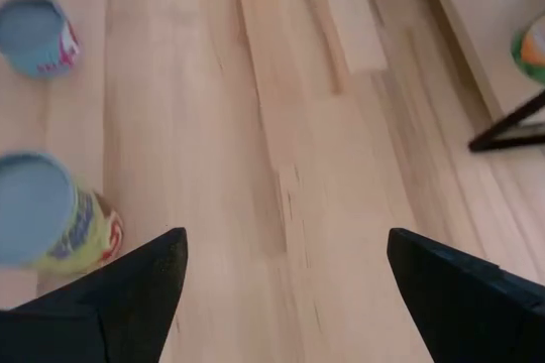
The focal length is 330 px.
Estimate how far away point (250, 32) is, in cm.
32.8
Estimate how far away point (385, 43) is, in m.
0.335
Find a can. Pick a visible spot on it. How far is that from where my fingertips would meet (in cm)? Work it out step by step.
Where the fingertips would meet: pixel (294, 239), depth ~ 10.9 cm
Can: pixel (29, 221), depth ~ 17.4 cm
Ahead = object depth - fingertip depth = 17.4 - 10.9 = 6.5 cm
Right of the fingertips ~ -13.6 cm
Down from the fingertips ~ 0.2 cm
Distance = sqrt(ahead**2 + right**2 + down**2) = sqrt(6.5**2 + (-13.6)**2 + 0.2**2) = 15.1 cm
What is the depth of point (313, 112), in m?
0.301
